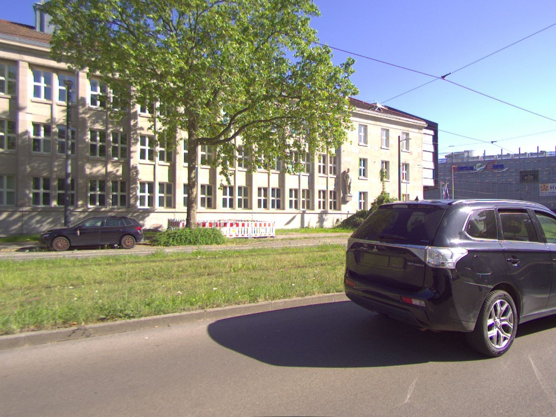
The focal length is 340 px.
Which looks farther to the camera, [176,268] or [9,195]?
[9,195]

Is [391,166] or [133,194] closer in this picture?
[133,194]

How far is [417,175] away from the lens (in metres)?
40.7

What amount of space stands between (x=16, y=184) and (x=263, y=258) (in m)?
21.7

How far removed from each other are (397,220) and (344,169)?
32817mm

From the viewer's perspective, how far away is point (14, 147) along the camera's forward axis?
23.5 m

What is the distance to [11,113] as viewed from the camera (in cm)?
2344

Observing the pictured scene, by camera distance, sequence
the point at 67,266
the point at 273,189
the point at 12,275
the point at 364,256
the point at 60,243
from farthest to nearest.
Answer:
the point at 273,189
the point at 60,243
the point at 67,266
the point at 12,275
the point at 364,256

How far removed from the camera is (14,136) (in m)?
23.5

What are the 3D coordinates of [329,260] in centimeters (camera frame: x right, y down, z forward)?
(57, 55, 371)

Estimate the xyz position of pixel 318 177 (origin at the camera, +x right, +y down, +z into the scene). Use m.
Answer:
(4.14, -2.97, 34.52)

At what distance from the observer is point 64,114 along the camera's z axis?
2480 centimetres

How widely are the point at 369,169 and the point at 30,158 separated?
29817 mm

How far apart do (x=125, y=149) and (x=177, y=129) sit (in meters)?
6.72

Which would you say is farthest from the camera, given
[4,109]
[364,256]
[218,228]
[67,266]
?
[4,109]

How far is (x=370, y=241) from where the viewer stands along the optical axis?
3253 millimetres

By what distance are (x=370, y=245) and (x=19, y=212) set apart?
26671 millimetres

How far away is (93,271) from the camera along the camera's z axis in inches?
295

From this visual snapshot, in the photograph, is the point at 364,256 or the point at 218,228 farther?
the point at 218,228

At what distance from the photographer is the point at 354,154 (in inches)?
1426

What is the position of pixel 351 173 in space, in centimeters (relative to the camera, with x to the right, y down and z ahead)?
(788, -360, 3607)

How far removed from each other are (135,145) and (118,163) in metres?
1.76

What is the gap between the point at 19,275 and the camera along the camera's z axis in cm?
689
